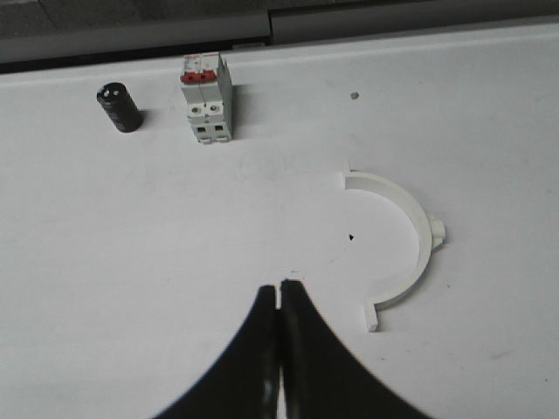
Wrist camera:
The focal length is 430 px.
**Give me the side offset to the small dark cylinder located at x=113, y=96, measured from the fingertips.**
Measured sideways from the fingers, the position of the small dark cylinder located at x=113, y=96 is 16.5 cm to the left.

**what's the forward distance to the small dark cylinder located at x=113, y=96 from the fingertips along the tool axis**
Moving straight along its axis, the tool tip reaches the level of the small dark cylinder located at x=113, y=96 after 33.3 cm.

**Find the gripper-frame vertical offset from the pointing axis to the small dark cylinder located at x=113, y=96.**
In the gripper frame, the vertical correction needed to align with the small dark cylinder located at x=113, y=96 is 1.7 cm up.

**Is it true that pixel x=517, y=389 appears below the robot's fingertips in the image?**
Yes.

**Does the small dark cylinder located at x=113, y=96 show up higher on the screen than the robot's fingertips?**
Yes.

